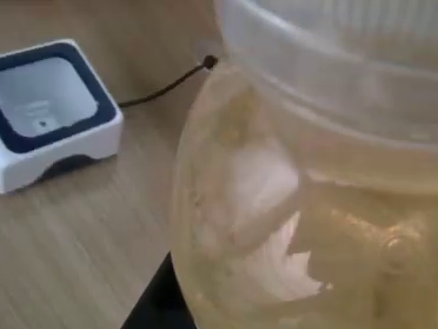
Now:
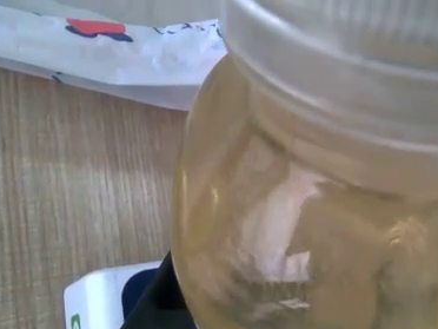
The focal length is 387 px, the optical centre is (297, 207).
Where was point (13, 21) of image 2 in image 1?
out of view
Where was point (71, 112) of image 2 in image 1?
out of view
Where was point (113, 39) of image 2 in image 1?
out of view
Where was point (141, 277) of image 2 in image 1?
out of view
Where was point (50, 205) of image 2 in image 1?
out of view
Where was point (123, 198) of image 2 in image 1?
out of view
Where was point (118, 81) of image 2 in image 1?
out of view
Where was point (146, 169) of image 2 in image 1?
out of view
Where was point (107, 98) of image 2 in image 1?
out of view
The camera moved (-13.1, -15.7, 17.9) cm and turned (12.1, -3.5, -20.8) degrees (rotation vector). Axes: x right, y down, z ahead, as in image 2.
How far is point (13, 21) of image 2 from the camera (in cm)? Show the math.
In image 1: out of view, so can't triangulate
Depth ≈ 16.8 cm
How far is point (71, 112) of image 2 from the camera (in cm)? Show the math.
In image 1: out of view, so can't triangulate
Depth ≈ 23.0 cm
